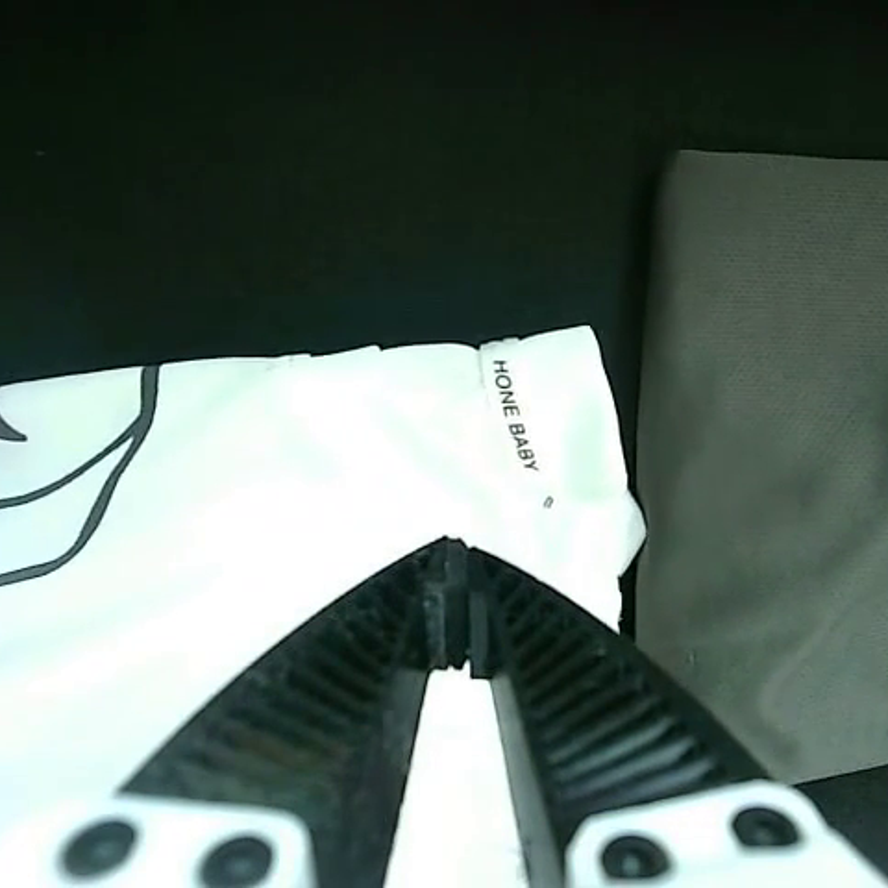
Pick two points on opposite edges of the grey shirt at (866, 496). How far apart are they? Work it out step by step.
True size ≈ 14.3 cm
Edges: (866, 165), (866, 764)
Size in the image = 764 − 165 = 599 px
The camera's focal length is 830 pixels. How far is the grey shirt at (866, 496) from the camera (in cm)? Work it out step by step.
Distance = focal length × true size ÷ size in the image = 830 × 14.3 ÷ 599 = 19.8 cm
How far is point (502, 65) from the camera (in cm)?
21.3
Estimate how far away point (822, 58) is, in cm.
21.5
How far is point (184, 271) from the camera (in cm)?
21.4
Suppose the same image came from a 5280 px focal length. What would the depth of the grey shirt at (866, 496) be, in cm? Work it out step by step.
Distance = focal length × true size ÷ size in the image = 5280 × 14.3 ÷ 599 = 126.1 cm
